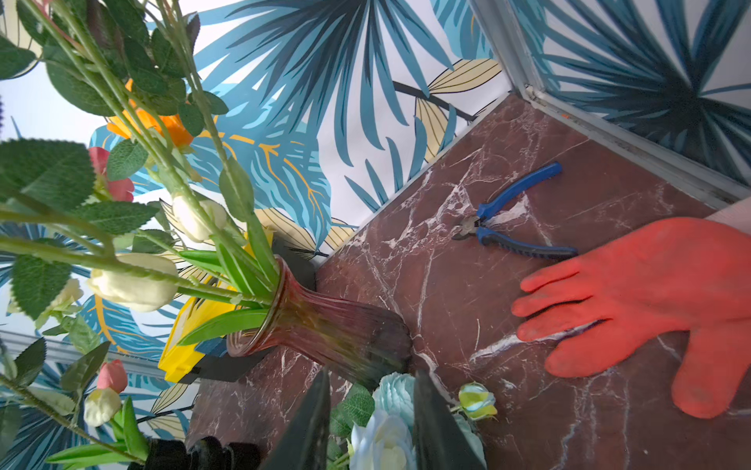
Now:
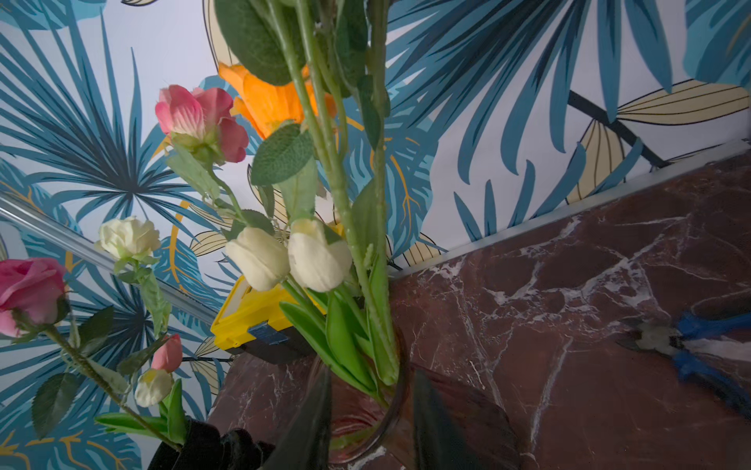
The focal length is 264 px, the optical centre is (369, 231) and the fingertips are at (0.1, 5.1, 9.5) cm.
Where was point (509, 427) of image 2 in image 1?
[400, 321]
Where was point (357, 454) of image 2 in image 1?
[250, 342]
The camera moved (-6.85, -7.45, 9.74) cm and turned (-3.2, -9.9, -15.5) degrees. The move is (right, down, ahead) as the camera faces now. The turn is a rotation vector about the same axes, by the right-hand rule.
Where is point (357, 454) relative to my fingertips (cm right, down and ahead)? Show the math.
Same point in image 1: (250, 342)
Lens distortion: small
Corrected for the turn = (250, 342) rotated by (3.2, 9.9, 15.5) degrees = (282, 292)
Disparity in y = 292 − 454 = -162 px
Pixels from centre = 292 − 231 = 61 px
Depth = (focal length × move down − pixels from centre × move ahead) / disparity = (264 × (-7.45) − 61 × 9.74) / (-162) = (-1966.8 − 594.14) / (-162) = -2560.94 / (-162) = 15.8 cm
Right of the camera ≈ -0.7 cm
Down from the camera ≈ 12.5 cm
Offset = (right, down, depth) − fingertips = (-0.7, 12.5, 15.8) − (0.1, 5.1, 9.5) = (-0.8, 7.4, 6.3) cm
Between the fingers? no
